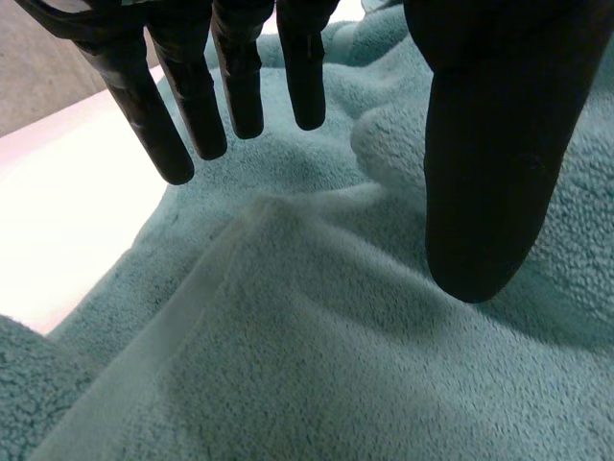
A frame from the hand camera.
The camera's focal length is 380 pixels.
Q1. How distant is the spot at column 17, row 44 from the spot at column 34, row 284, in metres? Return JSON.
A1. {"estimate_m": 0.408}

Q2. Give the depth of the spot at column 17, row 44 relative to the camera. Report lengths in metres. Return JSON.
A2. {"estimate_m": 0.512}

Q3. Please report the distance between the lens and the spot at column 60, row 103. Report lengths in metres. Return JSON.
A3. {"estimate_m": 0.567}

Q4. What distance separates the spot at column 88, row 95 from the spot at column 31, row 92, in metres? Return JSON.
A4. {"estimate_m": 0.074}

Q5. Give me the range from the camera to the spot at column 103, row 102. Report lengths in metres. Return JSON.
A5. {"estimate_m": 0.549}

Q6. How far is the spot at column 31, row 92 from me, looking through this camera, in metres? Return JSON.
A6. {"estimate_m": 0.538}

